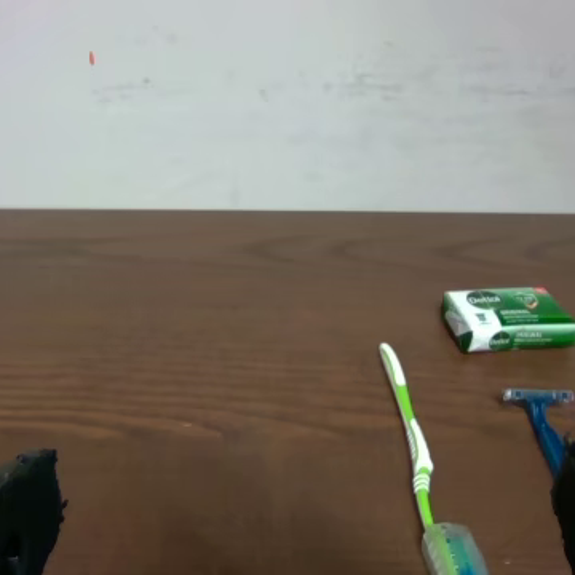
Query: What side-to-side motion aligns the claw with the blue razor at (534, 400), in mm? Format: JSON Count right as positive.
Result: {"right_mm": 155}
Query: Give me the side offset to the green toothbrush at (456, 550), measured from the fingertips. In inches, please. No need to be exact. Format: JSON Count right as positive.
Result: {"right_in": 3}
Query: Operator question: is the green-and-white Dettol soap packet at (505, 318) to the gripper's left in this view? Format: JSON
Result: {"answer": false}
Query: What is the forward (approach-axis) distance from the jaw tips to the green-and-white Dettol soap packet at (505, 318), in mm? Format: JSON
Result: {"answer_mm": 265}
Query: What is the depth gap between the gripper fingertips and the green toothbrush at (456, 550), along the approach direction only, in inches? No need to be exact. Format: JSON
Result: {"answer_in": 4}
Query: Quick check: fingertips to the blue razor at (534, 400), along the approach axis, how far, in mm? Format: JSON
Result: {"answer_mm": 202}
